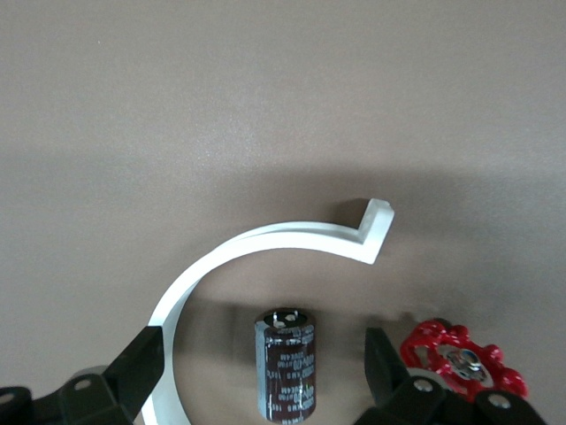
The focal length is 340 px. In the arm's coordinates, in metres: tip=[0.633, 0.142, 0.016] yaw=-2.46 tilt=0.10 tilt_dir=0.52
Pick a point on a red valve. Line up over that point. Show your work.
Red valve: pixel (459, 359)
Going straight down, the gripper lands at: (264, 346)
Offset right in the image: about 0.087 m
Offset up in the image: about 0.000 m
Image right, in the arm's axes = (cos(yaw), sin(yaw)) = (cos(-2.46), sin(-2.46)) = (-0.777, -0.630)
Image up, in the arm's axes = (-sin(yaw), cos(yaw)) = (0.630, -0.777)
Move = offset right * image right + offset up * image up = 0.087 * (-0.777, -0.630) + 0.000 * (0.630, -0.777) = (-0.068, -0.055) m
New position = tip + move = (0.633, 0.142) + (-0.068, -0.055) = (0.565, 0.087) m
Length of the move = sqrt((-0.068)^2 + (-0.055)^2) = 0.087 m
Lined up before moving (within 0.02 m)? 0.087 >= 0.02, so no
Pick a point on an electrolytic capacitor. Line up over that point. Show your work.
Electrolytic capacitor: pixel (286, 363)
Going straight down, the gripper lands at: (264, 346)
Offset right in the image: about 0.011 m
Offset up in the image: about -0.005 m
Image right, in the arm's axes = (cos(yaw), sin(yaw)) = (cos(-2.46), sin(-2.46)) = (-0.777, -0.630)
Image up, in the arm's axes = (-sin(yaw), cos(yaw)) = (0.630, -0.777)
Move = offset right * image right + offset up * image up = 0.011 * (-0.777, -0.630) + (-0.005) * (0.630, -0.777) = (-0.012, -0.003) m
New position = tip + move = (0.633, 0.142) + (-0.012, -0.003) = (0.621, 0.139) m
Length of the move = sqrt((-0.012)^2 + (-0.003)^2) = 0.012 m
Lined up before moving (within 0.02 m)? 0.012 < 0.02, so yes
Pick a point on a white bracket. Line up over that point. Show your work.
White bracket: pixel (265, 244)
Going straight down, the gripper lands at: (264, 346)
Offset right in the image: about 0.003 m
Offset up in the image: about 0.049 m
Image right, in the arm's axes = (cos(yaw), sin(yaw)) = (cos(-2.46), sin(-2.46)) = (-0.777, -0.630)
Image up, in the arm's axes = (-sin(yaw), cos(yaw)) = (0.630, -0.777)
Move = offset right * image right + offset up * image up = 0.003 * (-0.777, -0.630) + 0.049 * (0.630, -0.777) = (0.029, -0.040) m
New position = tip + move = (0.633, 0.142) + (0.029, -0.040) = (0.662, 0.102) m
Length of the move = sqrt(0.029^2 + (-0.040)^2) = 0.049 m
Lined up before moving (within 0.02 m)? 0.049 >= 0.02, so no
